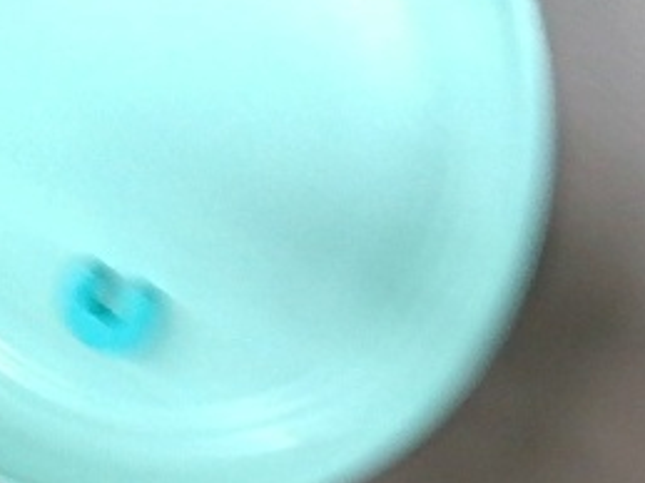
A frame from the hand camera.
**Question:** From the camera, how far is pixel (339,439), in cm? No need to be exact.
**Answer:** 23 cm

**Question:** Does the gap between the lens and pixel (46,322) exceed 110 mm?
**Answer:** yes

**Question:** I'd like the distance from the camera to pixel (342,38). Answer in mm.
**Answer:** 234 mm

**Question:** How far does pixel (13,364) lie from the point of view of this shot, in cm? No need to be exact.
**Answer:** 27 cm

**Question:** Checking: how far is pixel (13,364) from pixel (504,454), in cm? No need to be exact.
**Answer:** 13 cm

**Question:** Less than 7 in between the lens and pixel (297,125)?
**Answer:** no

